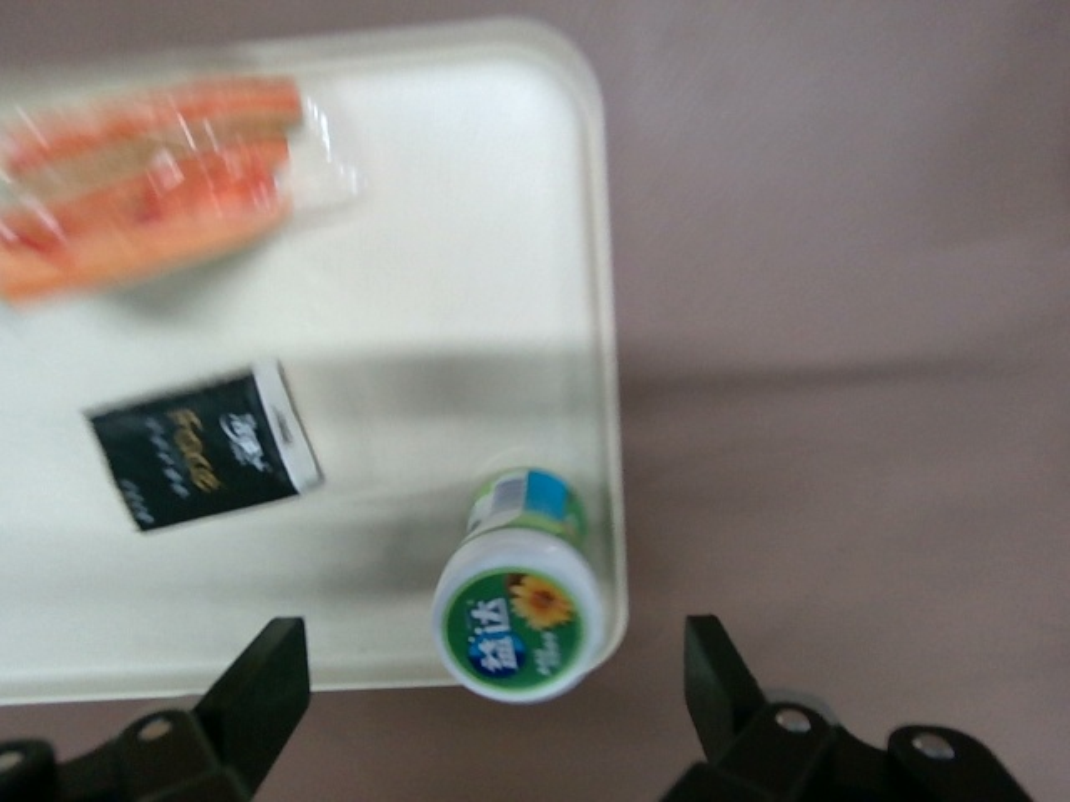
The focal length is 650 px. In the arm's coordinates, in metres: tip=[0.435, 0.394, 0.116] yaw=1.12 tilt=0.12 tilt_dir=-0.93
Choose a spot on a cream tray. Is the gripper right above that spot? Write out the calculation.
Cream tray: at (418, 219)
Going straight down, the gripper lands at: (521, 530)
Gap right in the image ≈ -0.043 m
Gap up in the image ≈ 0.100 m
Image right, in the arm's axes = (cos(yaw), sin(yaw)) = (cos(1.12), sin(1.12)) = (0.436, 0.900)
Image up, in the arm's axes = (-sin(yaw), cos(yaw)) = (-0.900, 0.436)
Move = gap right · image right + gap up · image up = -0.043 · (0.436, 0.900) + 0.100 · (-0.900, 0.436) = (-0.109, 0.005) m
New position = tip + move = (0.435, 0.394) + (-0.109, 0.005) = (0.326, 0.399) m
Length of the move = √((-0.109)² + 0.005²) = 0.109 m
Lined up (within 0.02 m)? 0.109 ≥ 0.02, so no
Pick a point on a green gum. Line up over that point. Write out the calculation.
Green gum: at (514, 624)
Going straight down, the gripper lands at: (521, 530)
Gap right in the image ≈ -0.002 m
Gap up in the image ≈ -0.026 m
Image right, in the arm's axes = (cos(yaw), sin(yaw)) = (cos(1.12), sin(1.12)) = (0.436, 0.900)
Image up, in the arm's axes = (-sin(yaw), cos(yaw)) = (-0.900, 0.436)
Move = gap right · image right + gap up · image up = -0.002 · (0.436, 0.900) + (-0.026) · (-0.900, 0.436) = (0.023, -0.013) m
New position = tip + move = (0.435, 0.394) + (0.023, -0.013) = (0.458, 0.381) m
Length of the move = √(0.023² + (-0.013)²) = 0.026 m
Already lined up (within 0.02 m)? 0.026 ≥ 0.02, so no
